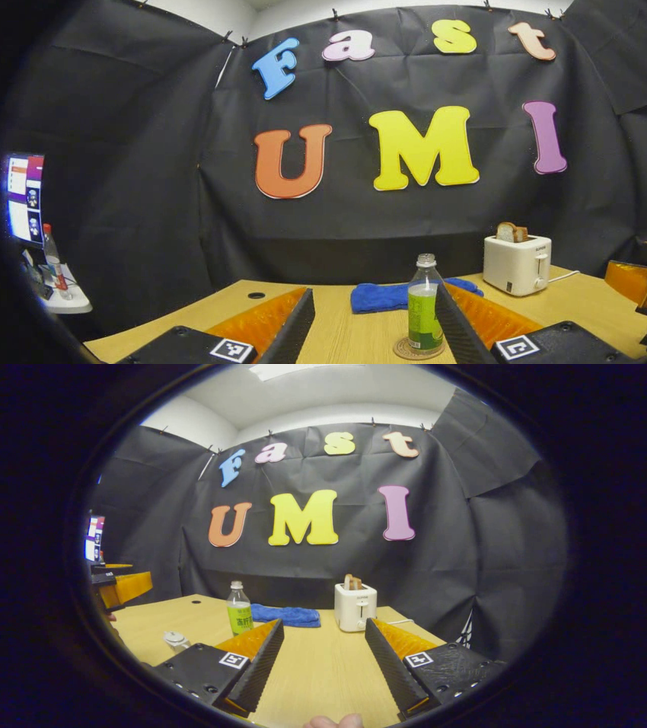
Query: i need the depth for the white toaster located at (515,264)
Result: 0.404m.
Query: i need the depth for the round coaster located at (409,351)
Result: 0.303m.
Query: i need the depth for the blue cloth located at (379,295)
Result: 0.562m.
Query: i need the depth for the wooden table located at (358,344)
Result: 0.361m.
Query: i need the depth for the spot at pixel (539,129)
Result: 0.560m.
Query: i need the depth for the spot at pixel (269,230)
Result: 0.857m.
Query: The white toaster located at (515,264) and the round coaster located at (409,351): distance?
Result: 0.343m.
